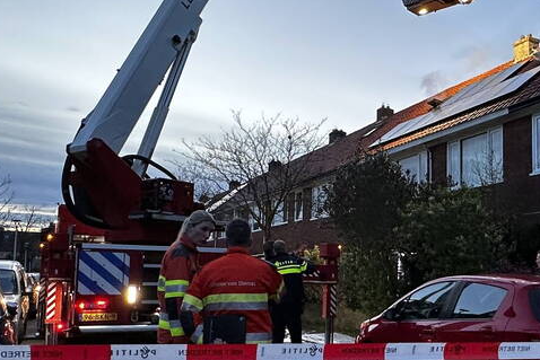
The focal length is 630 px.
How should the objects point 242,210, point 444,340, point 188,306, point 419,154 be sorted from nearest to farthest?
point 188,306 < point 444,340 < point 419,154 < point 242,210

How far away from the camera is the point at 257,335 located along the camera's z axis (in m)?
4.43

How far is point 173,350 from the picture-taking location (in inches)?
165

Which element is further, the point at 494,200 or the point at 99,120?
the point at 494,200

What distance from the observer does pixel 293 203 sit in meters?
26.2

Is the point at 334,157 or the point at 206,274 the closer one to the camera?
the point at 206,274

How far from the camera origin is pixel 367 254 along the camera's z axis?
14.1m

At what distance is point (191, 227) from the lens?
16.2ft

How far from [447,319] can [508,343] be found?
1379mm

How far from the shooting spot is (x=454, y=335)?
20.0 ft

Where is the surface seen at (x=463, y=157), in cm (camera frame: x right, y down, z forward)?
(517, -60, 1636)

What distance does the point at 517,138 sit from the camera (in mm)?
13951

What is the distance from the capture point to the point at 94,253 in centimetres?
888

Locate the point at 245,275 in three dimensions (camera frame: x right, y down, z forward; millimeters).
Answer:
(-157, 670, 4407)

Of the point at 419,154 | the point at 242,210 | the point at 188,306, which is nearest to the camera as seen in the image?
the point at 188,306

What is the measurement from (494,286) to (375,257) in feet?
25.5

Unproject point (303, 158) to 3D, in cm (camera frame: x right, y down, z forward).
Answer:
(141, -84, 2580)

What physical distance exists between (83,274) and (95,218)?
817 millimetres

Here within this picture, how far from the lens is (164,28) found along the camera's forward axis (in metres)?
8.62

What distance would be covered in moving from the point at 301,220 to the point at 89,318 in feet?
62.2

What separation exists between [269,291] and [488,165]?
1154 cm

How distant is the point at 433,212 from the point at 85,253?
604 centimetres

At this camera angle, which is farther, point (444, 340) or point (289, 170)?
point (289, 170)
